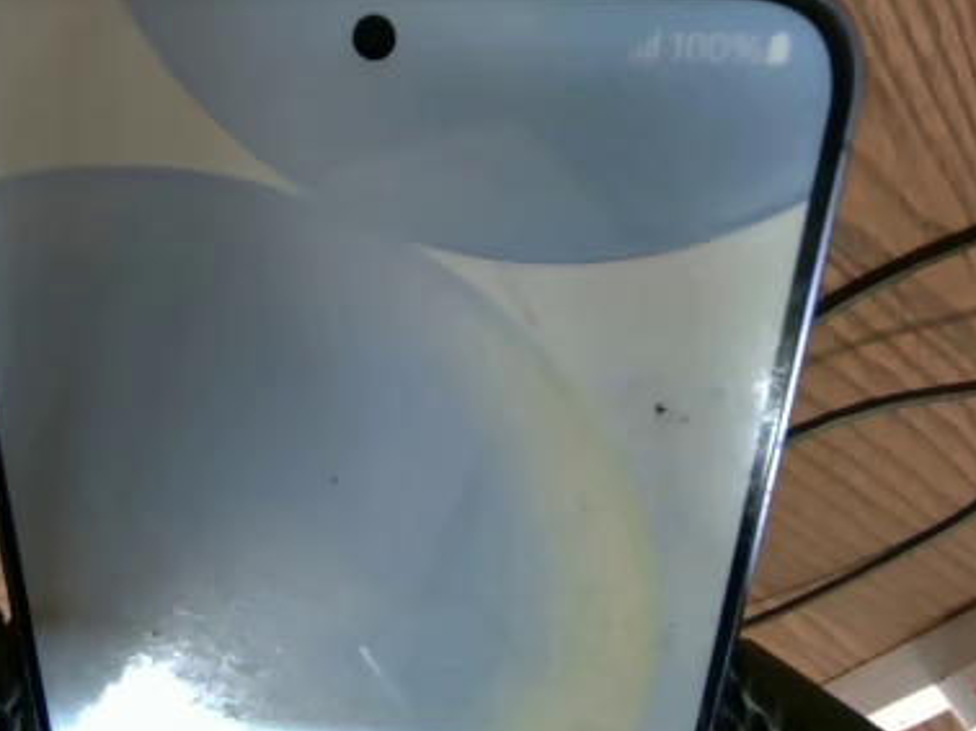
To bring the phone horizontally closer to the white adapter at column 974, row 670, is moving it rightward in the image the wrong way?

No.

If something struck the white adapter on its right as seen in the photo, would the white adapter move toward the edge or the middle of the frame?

The middle.

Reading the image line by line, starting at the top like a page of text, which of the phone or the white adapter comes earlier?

The phone.

